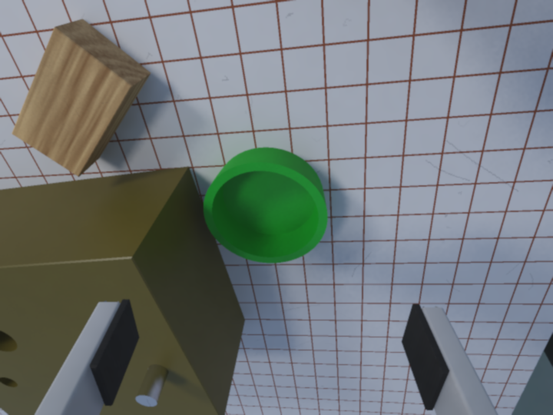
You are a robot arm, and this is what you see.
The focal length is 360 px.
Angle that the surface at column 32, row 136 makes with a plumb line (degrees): 90
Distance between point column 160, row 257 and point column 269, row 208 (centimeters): 6.2
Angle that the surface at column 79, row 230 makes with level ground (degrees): 90
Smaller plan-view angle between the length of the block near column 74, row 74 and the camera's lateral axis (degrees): 50
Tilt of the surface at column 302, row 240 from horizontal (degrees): 85
